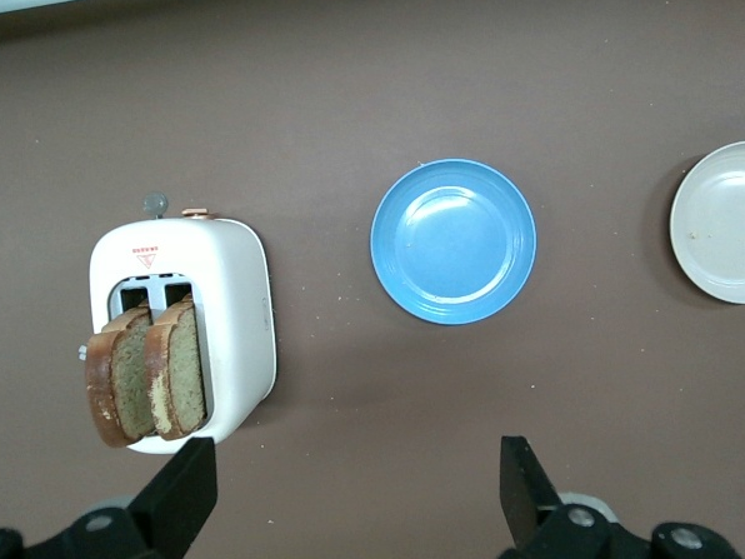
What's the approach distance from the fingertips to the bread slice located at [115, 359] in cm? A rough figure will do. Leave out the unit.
22
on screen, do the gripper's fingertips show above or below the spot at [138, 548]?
above
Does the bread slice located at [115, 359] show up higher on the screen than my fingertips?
yes
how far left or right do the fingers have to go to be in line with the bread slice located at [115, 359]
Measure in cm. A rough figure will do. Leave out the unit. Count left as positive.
+21
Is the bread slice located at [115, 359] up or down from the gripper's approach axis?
down
